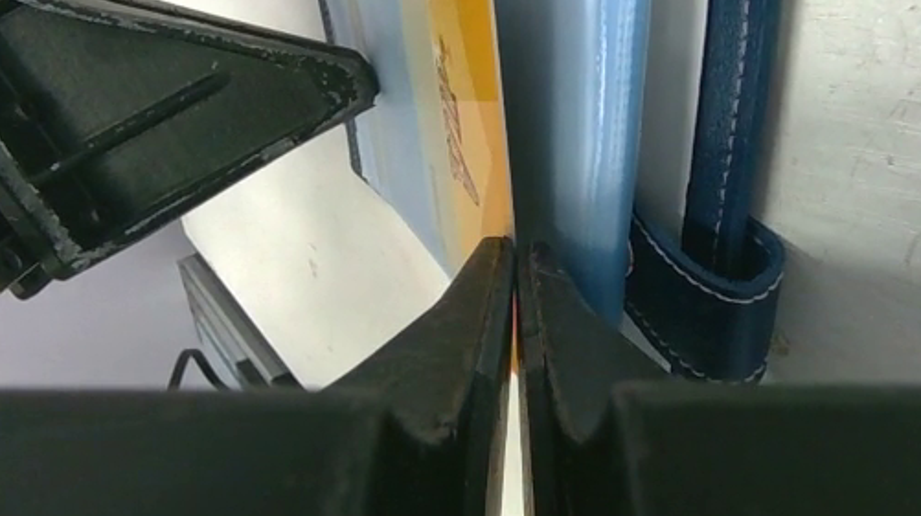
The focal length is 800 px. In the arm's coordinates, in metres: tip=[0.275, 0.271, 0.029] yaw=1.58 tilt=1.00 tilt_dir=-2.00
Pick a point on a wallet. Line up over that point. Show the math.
Wallet: at (704, 267)
Where the gripper would land: (602, 221)
Error right in the image ≈ 0.034 m
Error up in the image ≈ 0.012 m, after correcting for the viewing angle (in raw pixels, the point is below the landing spot)
Image right, in the arm's axes = (cos(yaw), sin(yaw)) = (cos(1.58), sin(1.58)) = (-0.009, 1.000)
Image up, in the arm's axes = (-sin(yaw), cos(yaw)) = (-1.000, -0.009)
Move = error right × image right + error up × image up = 0.034 × (-0.009, 1.000) + 0.012 × (-1.000, -0.009) = (-0.012, 0.034) m
New position = tip + move = (0.275, 0.271) + (-0.012, 0.034) = (0.263, 0.305) m
Length of the move = √((-0.012)² + 0.034²) = 0.036 m
Lined up before moving (within 0.02 m)? 0.036 ≥ 0.02, so no
